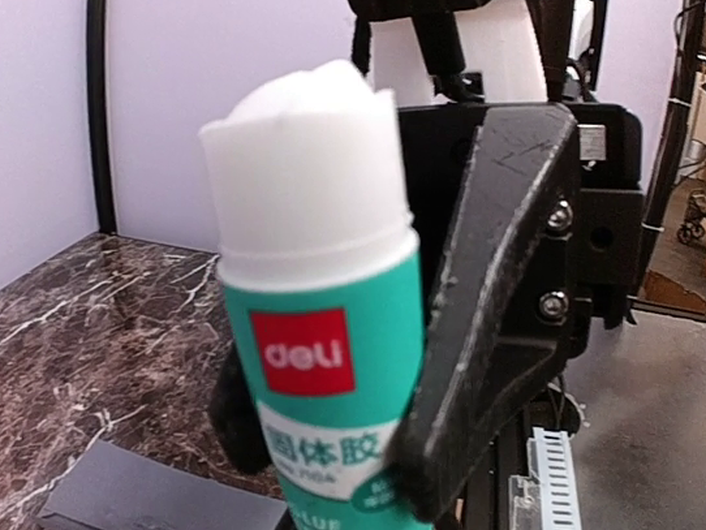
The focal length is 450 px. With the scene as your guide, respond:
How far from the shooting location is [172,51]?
2.272ft

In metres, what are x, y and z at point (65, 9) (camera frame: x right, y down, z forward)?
(-0.524, -0.467, 0.607)

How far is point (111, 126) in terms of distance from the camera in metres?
0.787

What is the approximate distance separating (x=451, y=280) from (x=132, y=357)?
515 millimetres

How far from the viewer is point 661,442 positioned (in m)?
0.395

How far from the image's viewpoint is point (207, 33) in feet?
2.183

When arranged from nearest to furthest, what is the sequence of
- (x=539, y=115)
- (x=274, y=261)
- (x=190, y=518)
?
(x=274, y=261) → (x=539, y=115) → (x=190, y=518)

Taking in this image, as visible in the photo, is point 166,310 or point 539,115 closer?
point 539,115

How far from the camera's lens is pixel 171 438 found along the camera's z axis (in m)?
0.384

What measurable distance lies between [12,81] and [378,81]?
75.0 centimetres

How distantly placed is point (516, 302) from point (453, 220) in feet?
0.121

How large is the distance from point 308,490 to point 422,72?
0.109 meters

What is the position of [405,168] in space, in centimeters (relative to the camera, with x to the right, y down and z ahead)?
(1.3, -2.4, 10.9)

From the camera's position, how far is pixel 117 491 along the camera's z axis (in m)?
0.314

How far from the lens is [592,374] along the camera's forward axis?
1.669 feet

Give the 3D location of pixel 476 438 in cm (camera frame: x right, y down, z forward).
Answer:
(1.8, 2.5, 6.0)

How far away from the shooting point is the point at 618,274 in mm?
105

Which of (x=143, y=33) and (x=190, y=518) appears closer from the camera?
(x=190, y=518)

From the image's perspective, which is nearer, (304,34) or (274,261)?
(274,261)

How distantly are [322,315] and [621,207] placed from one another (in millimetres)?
93

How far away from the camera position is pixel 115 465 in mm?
339

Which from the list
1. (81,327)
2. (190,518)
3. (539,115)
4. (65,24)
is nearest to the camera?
(539,115)

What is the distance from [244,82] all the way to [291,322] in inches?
29.07
